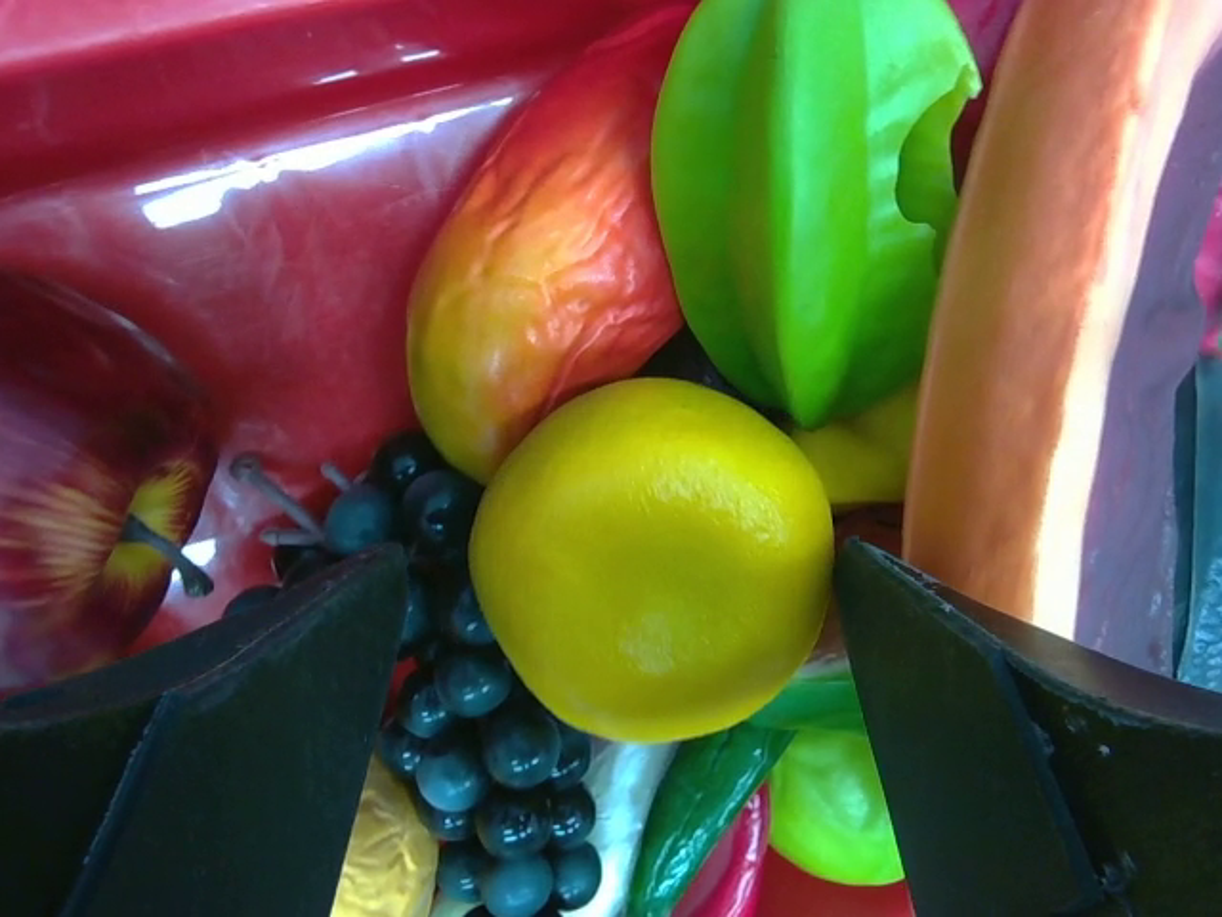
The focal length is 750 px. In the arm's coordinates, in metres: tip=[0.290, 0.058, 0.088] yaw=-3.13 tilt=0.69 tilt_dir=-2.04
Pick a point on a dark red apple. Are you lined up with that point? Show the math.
Dark red apple: at (107, 453)
Going straight down, the gripper lands at: (619, 560)
Gap right in the image ≈ -0.085 m
Gap up in the image ≈ 0.029 m
Image right, in the arm's axes = (cos(yaw), sin(yaw)) = (cos(-3.13), sin(-3.13)) = (-1.000, -0.012)
Image up, in the arm's axes = (-sin(yaw), cos(yaw)) = (0.012, -1.000)
Move = gap right × image right + gap up × image up = -0.085 × (-1.000, -0.012) + 0.029 × (0.012, -1.000) = (0.085, -0.028) m
Goal = tip + move = (0.290, 0.058) + (0.085, -0.028) = (0.375, 0.030) m
Length of the move = √(0.085² + (-0.028)²) = 0.089 m
Lined up (within 0.02 m)? 0.089 ≥ 0.02, so no
